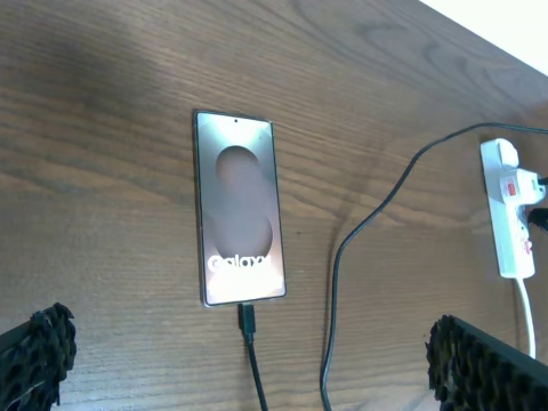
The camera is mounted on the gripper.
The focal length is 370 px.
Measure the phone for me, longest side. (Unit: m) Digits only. 0.163
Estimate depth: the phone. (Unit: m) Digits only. 0.325
